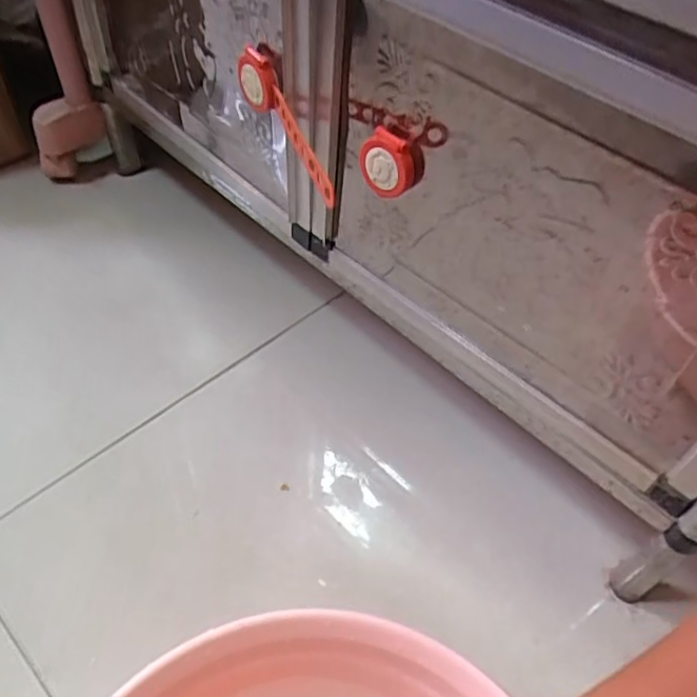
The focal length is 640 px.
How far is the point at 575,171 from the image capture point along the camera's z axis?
1.197 ft

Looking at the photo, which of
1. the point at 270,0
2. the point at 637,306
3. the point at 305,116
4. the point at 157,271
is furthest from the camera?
the point at 157,271

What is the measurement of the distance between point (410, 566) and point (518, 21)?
420 mm

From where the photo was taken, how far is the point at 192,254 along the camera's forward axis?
806 millimetres

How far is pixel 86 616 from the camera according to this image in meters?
0.50

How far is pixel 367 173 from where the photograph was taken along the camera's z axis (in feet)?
1.57

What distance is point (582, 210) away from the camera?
37.4 cm

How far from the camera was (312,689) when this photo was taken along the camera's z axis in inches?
16.93

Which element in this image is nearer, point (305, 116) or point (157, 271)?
point (305, 116)

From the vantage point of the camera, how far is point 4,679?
0.47 metres

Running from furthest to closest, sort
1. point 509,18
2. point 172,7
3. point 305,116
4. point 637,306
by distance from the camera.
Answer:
point 172,7 > point 305,116 > point 637,306 > point 509,18

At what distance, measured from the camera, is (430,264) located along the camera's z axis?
1.632 ft

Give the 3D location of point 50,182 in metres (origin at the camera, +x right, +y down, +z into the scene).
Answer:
(-0.399, -0.222, 0.860)

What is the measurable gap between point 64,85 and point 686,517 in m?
0.84

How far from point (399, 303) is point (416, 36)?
213 millimetres

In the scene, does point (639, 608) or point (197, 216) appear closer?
point (639, 608)

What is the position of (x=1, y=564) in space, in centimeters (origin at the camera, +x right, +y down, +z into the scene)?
(-27.9, 17.4, 51.7)

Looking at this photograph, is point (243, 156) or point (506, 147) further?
point (243, 156)

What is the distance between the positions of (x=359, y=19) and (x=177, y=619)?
18.14 inches

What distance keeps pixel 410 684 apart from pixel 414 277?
294mm

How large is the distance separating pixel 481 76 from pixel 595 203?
0.10 m

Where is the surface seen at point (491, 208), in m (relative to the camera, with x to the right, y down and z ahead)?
(0.095, -0.093, 0.426)

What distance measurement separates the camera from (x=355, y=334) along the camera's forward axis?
705 millimetres
